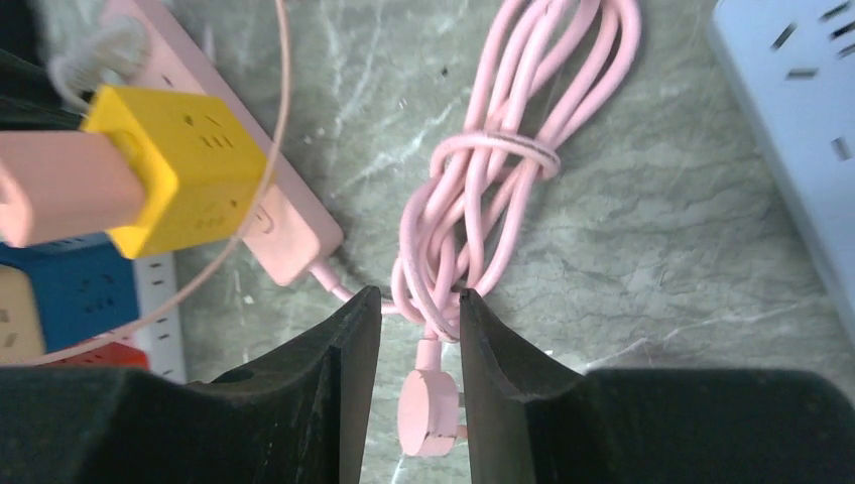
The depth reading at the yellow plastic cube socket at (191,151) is 19.9 cm.
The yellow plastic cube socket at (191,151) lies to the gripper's left.
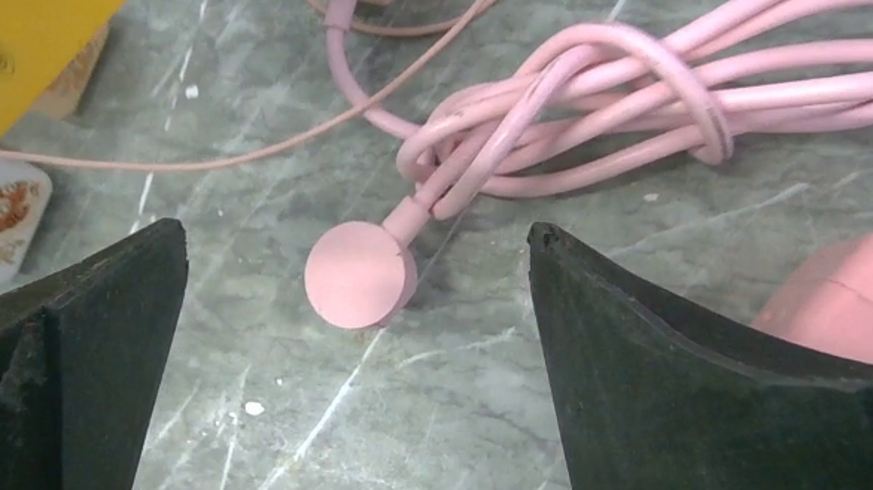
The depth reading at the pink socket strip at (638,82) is 19.6 cm.
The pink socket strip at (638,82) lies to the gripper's right.
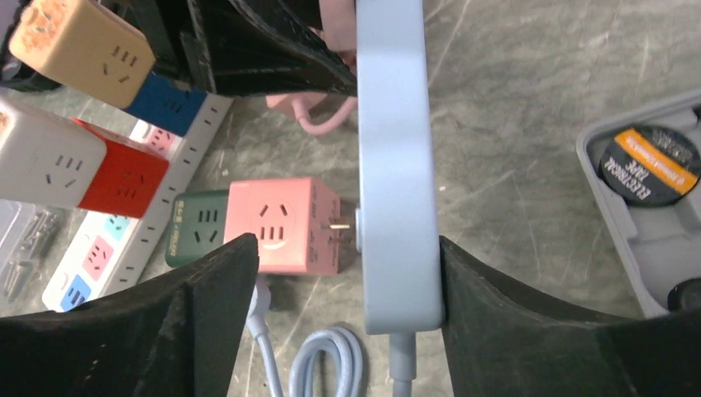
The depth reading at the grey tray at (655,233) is 18.8 cm.
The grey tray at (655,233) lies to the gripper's right.
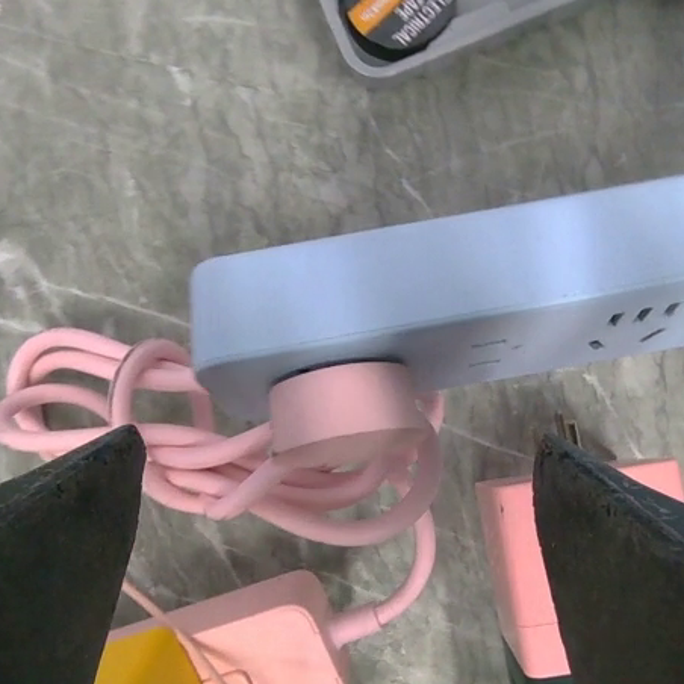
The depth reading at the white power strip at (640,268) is 13.2 cm.
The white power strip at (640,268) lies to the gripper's right.
